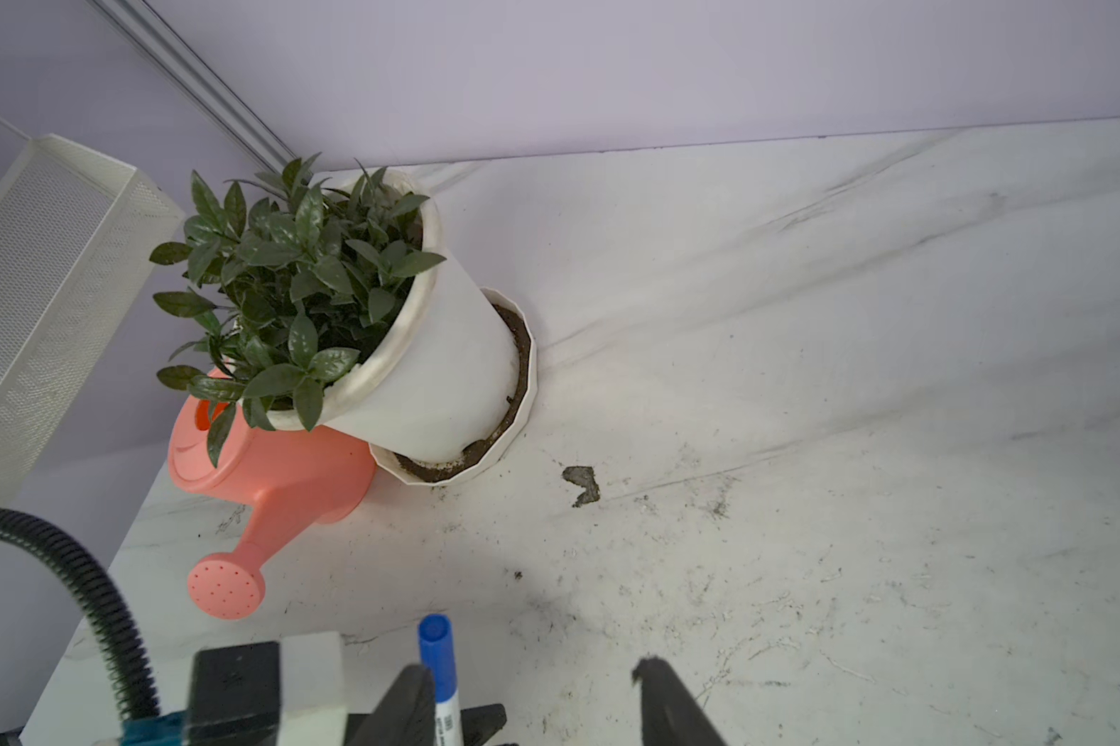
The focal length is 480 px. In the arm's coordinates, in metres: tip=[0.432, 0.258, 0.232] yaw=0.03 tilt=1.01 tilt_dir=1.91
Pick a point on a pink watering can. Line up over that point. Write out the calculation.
Pink watering can: pixel (298, 474)
Where the gripper would land: (694, 686)
Error right in the image: about -0.253 m
Error up in the image: about 0.127 m
Image right, in the arm's axes = (cos(yaw), sin(yaw)) = (cos(0.03), sin(0.03)) = (1.000, 0.030)
Image up, in the arm's axes = (-sin(yaw), cos(yaw)) = (-0.030, 1.000)
Move = error right * image right + error up * image up = -0.253 * (1.000, 0.030) + 0.127 * (-0.030, 1.000) = (-0.257, 0.119) m
Target = tip + move = (0.432, 0.258) + (-0.257, 0.119) = (0.175, 0.377) m
Length of the move = sqrt((-0.257)^2 + 0.119^2) = 0.283 m
Lined up before moving (within 0.02 m)? 0.283 >= 0.02, so no
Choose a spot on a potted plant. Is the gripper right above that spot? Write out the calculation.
Potted plant: pixel (307, 344)
Where the gripper would land: (694, 686)
Error right in the image: about -0.133 m
Error up in the image: about 0.134 m
Image right, in the arm's axes = (cos(yaw), sin(yaw)) = (cos(0.03), sin(0.03)) = (1.000, 0.030)
Image up, in the arm's axes = (-sin(yaw), cos(yaw)) = (-0.030, 1.000)
Move = error right * image right + error up * image up = -0.133 * (1.000, 0.030) + 0.134 * (-0.030, 1.000) = (-0.137, 0.130) m
Target = tip + move = (0.432, 0.258) + (-0.137, 0.130) = (0.295, 0.388) m
Length of the move = sqrt((-0.137)^2 + 0.130^2) = 0.189 m
Lined up (within 0.02 m)? 0.189 >= 0.02, so no
